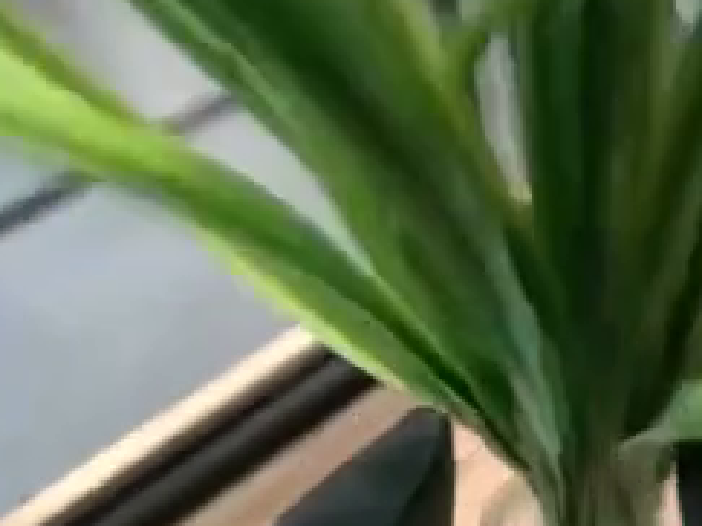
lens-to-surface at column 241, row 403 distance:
343mm
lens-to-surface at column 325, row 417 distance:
344mm
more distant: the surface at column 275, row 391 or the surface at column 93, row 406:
The surface at column 93, row 406
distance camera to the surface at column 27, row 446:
1489mm
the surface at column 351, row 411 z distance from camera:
343mm
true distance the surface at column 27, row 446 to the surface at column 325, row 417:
1259mm
